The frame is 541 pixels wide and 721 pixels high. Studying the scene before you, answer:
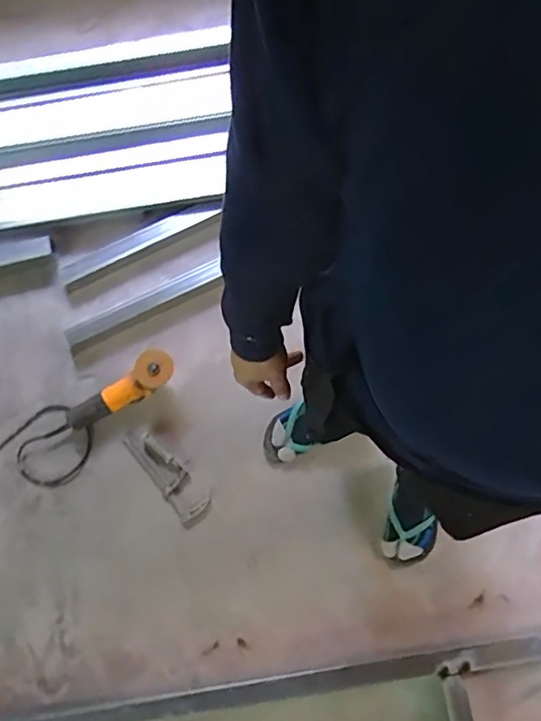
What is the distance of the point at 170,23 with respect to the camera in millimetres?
1814

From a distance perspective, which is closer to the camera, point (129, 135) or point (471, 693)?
point (471, 693)

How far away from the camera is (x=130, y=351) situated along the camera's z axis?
4.594 feet

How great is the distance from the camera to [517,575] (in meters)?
1.24

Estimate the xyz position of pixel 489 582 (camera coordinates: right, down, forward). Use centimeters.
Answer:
(47.5, 48.2, 124.5)

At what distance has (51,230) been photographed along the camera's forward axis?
4.664 feet

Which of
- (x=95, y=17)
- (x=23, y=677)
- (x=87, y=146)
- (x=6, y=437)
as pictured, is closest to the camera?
(x=23, y=677)

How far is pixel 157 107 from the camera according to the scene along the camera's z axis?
1.50 m

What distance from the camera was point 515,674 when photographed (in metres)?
1.22

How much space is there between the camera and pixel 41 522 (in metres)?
1.29

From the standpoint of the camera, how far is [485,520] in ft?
2.50

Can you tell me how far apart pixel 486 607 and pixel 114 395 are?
0.93 m

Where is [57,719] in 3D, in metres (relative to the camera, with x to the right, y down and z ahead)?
(-0.421, 0.712, 1.138)

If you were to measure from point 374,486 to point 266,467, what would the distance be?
0.817ft

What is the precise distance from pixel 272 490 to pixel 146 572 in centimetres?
32.4

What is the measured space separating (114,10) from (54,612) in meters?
1.70

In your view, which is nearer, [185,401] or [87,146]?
[185,401]

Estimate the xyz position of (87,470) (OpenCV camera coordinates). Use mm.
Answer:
(-414, 249, 1304)

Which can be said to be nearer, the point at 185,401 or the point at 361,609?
the point at 361,609

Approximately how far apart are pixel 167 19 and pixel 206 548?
160.6 cm

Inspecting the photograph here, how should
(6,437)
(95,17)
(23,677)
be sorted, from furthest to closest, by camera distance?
1. (95,17)
2. (6,437)
3. (23,677)

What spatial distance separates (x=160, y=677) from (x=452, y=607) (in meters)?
0.63

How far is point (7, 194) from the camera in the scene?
4.776 ft
